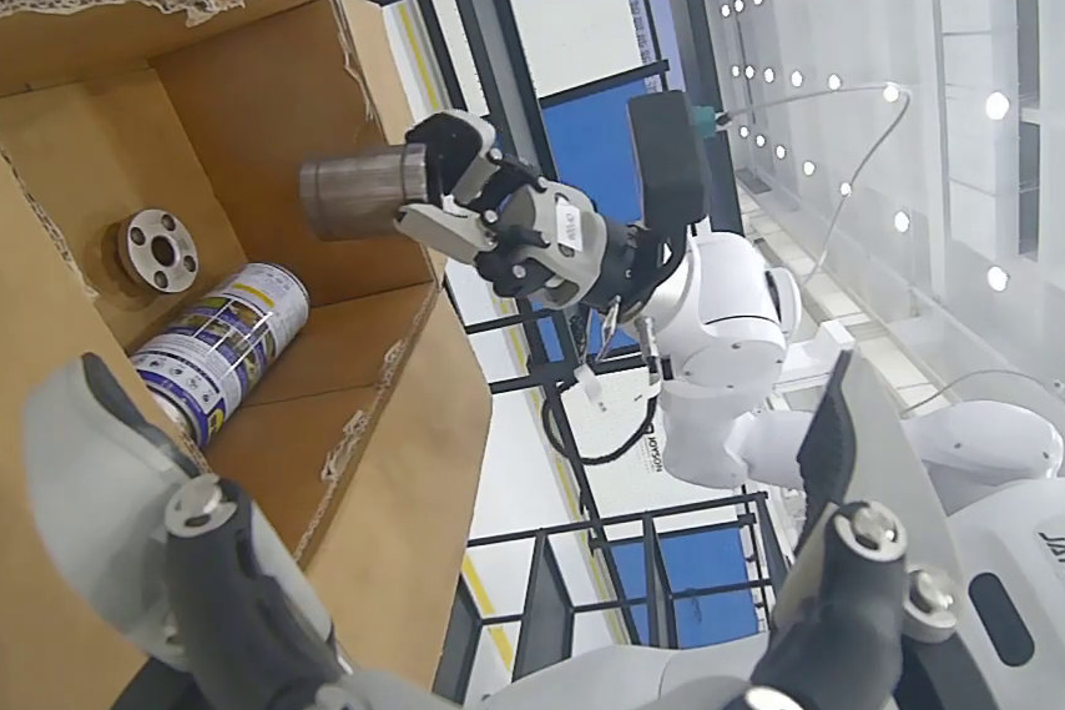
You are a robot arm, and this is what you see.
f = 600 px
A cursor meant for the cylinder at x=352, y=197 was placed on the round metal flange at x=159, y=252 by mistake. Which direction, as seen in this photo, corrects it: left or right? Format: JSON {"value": "right"}
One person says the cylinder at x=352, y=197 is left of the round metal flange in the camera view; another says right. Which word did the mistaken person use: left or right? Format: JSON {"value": "left"}
